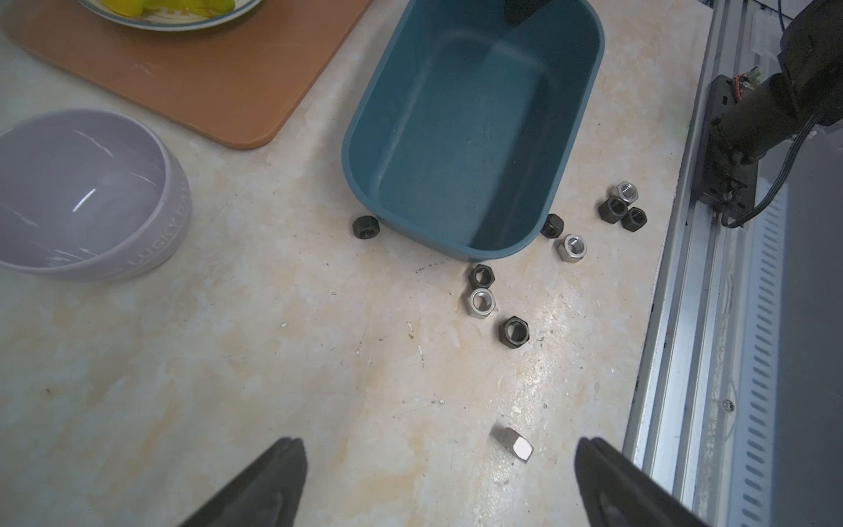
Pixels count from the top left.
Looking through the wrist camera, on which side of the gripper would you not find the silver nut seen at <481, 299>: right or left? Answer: Left
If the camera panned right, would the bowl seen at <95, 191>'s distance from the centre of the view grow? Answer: Yes
